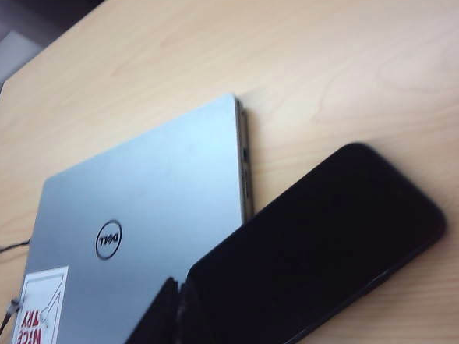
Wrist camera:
Q1. If a point cloud filter discards everything nearer than a cutoff distance, which of the silver laptop or the phone could survive while the other is cut?
A1. The silver laptop.

Q2. If a card slides sideways across the lens and the silver laptop is still visible after the phone is hidden, which side did the card come from, left or right?
A2. Right.

Q3. Which side of the phone, right or left from the camera's view, is nearer to the silver laptop for a hand to reach in?
A3. Left.

Q4. In the OpenGL convention, where the camera looks down the negative z axis, which object has a z value nearer to zero, the phone or the silver laptop?
A4. The phone.

